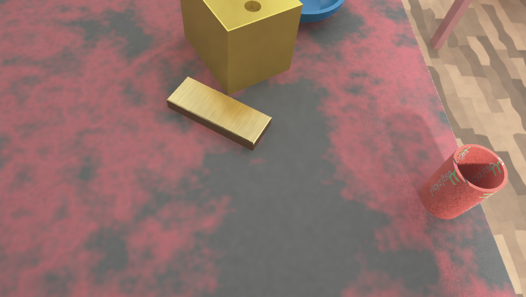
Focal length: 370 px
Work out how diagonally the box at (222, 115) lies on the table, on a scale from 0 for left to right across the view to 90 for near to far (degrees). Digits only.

29

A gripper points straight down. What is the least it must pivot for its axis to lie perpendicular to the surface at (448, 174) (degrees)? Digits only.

89

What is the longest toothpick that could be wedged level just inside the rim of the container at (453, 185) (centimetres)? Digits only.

3.1

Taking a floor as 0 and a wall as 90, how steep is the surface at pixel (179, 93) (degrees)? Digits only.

0

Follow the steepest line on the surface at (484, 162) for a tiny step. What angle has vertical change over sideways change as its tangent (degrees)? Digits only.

90

